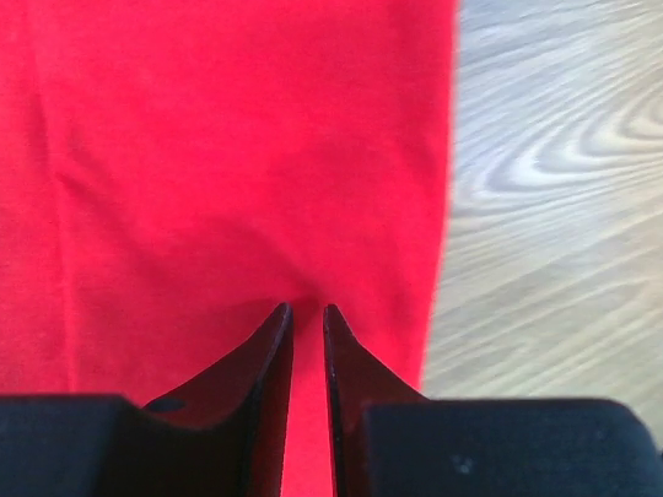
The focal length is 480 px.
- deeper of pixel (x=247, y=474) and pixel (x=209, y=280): Pixel (x=209, y=280)
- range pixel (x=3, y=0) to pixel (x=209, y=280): 8.6 cm
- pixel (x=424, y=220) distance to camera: 16.5 cm
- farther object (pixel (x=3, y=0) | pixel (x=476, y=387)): Pixel (x=476, y=387)
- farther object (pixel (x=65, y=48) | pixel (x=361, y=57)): Pixel (x=361, y=57)
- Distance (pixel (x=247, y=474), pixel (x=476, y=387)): 15.0 cm
